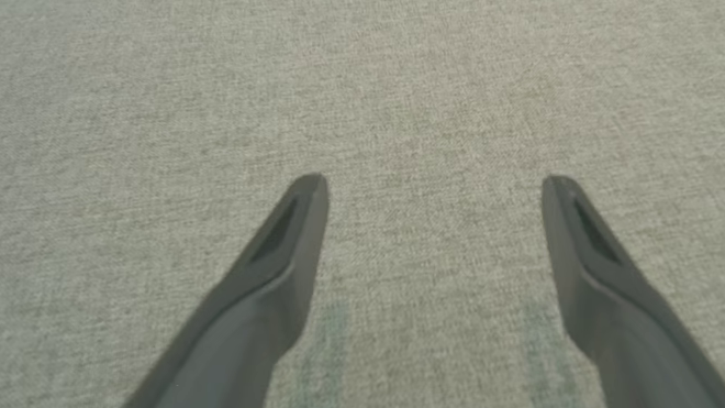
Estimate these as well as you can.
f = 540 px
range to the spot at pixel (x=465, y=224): 14.1 cm
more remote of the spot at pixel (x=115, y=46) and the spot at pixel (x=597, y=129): The spot at pixel (x=115, y=46)
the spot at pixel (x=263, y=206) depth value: 15.2 cm
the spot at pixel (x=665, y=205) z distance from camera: 13.8 cm
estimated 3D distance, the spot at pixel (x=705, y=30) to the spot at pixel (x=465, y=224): 13.3 cm
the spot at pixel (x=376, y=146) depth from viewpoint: 16.2 cm
